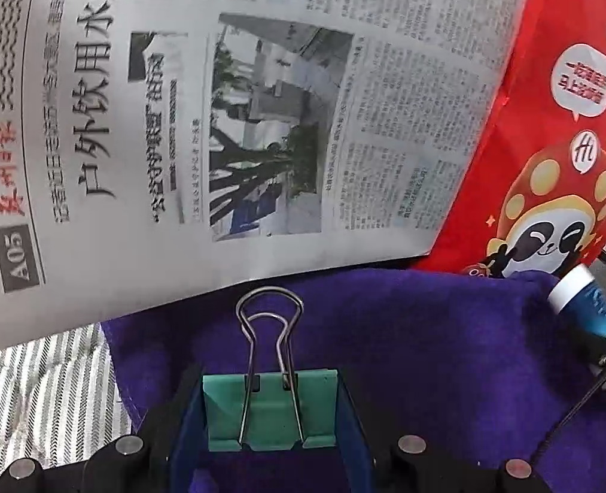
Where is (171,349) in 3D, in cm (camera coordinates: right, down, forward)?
(-6.5, 5.1, 16.9)

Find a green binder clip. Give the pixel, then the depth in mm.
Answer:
[271, 413], 100 mm

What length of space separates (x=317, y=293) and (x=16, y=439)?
0.651 feet

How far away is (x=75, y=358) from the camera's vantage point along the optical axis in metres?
0.180

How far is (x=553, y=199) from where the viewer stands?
227mm

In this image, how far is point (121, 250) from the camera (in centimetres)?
12.3

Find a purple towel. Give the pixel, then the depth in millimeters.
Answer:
(425, 344), 236 millimeters

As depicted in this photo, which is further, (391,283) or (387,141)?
(391,283)

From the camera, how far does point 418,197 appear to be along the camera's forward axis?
214 millimetres

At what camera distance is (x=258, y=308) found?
20.9cm

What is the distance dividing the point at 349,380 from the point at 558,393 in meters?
0.241

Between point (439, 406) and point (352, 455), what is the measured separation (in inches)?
5.98

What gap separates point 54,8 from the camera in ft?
0.319

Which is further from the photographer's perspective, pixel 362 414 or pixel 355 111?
pixel 355 111

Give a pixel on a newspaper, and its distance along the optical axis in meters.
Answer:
[215,93], 0.145 meters

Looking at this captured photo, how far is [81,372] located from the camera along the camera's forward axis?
0.574 feet

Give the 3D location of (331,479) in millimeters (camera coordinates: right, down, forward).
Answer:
(17, 116, 158)

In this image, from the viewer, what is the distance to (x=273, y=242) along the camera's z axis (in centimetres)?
18.1

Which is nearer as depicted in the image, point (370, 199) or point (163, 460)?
point (163, 460)

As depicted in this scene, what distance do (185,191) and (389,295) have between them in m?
0.146

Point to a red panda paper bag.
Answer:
(575, 134)
